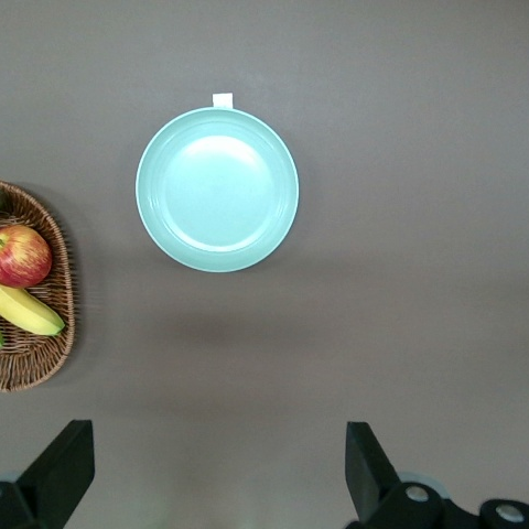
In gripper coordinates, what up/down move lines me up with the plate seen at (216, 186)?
up 13.2 centimeters
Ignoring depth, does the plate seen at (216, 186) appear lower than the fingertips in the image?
no
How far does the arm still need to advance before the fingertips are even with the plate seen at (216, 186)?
approximately 38.5 centimeters
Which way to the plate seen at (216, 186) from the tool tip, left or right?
left
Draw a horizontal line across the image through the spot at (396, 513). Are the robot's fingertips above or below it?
above
